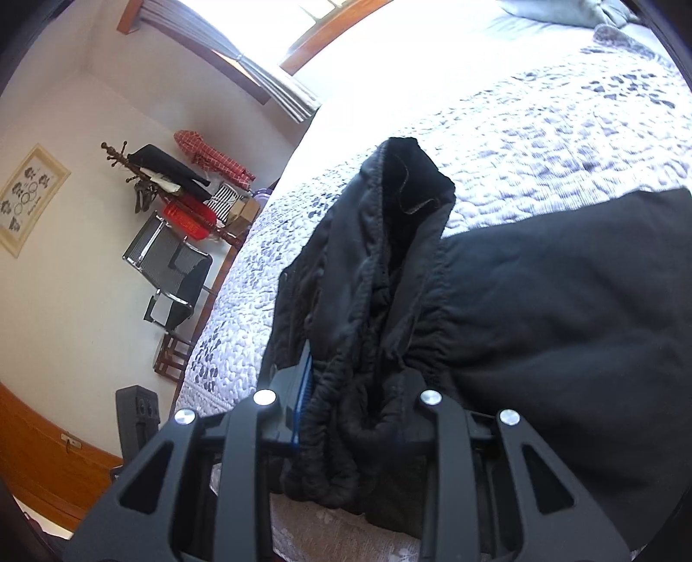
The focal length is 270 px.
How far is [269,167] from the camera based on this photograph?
2.391 metres

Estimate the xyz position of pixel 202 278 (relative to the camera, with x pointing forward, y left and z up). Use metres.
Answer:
(1.690, 1.035, 0.040)

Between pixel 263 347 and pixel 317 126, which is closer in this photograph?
pixel 263 347

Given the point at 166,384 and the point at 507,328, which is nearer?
the point at 507,328

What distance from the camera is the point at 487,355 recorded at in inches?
4.97

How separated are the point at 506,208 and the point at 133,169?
2382mm

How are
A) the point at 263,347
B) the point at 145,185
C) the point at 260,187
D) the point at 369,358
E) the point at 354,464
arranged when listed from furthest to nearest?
the point at 260,187, the point at 145,185, the point at 263,347, the point at 369,358, the point at 354,464

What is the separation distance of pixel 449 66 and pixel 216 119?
2173 mm

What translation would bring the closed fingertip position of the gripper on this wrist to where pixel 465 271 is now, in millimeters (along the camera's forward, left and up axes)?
(31, -75, 45)

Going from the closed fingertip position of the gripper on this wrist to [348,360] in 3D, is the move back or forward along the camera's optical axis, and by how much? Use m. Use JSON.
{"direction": "back", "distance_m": 0.038}

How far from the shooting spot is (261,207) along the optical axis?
2460mm

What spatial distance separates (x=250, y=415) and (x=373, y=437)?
0.038m

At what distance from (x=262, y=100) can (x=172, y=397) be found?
2.577 m

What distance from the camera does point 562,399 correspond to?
3.39 inches

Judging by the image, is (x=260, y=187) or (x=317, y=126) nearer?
(x=317, y=126)

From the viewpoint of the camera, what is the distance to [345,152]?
700mm

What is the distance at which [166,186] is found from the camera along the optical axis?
1.589 meters

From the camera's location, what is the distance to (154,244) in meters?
1.335

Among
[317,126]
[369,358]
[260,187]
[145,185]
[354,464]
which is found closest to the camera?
[354,464]

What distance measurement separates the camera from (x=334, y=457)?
3.01 inches

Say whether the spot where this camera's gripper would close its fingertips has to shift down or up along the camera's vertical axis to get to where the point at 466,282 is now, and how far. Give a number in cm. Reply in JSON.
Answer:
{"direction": "up", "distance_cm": 3.7}

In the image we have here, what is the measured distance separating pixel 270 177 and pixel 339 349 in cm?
276.1

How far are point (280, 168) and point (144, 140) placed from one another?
1.454 metres

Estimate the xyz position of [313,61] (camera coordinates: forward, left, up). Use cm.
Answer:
(143.9, 25.2, 163.5)

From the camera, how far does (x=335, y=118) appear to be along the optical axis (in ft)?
3.269

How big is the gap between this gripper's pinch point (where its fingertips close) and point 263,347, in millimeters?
303

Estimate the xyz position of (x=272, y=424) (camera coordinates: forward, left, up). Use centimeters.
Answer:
(7.1, 2.3, -4.3)
